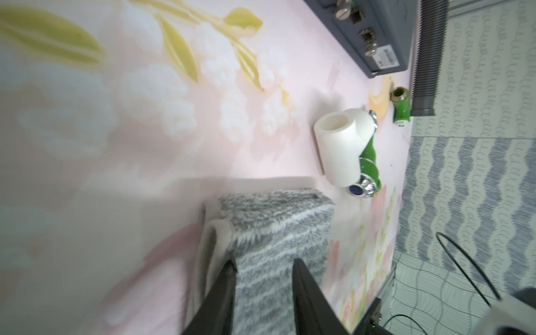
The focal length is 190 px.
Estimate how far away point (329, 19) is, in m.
0.16
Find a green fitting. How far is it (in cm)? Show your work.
Pixel: (401, 93)
Edge pixels: (399, 87), (402, 126)
Span in pixels = √((402 - 399)² + (126 - 87)²) = 39 px
Physical span ≈ 7.6 cm
Depth = focal length · physical span / span in pixels = 190 · 7.6 / 39 = 37.0 cm
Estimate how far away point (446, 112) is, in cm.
55.7
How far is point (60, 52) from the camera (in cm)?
6.4
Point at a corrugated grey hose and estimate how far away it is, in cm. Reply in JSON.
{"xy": [427, 57], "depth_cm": 41.7}
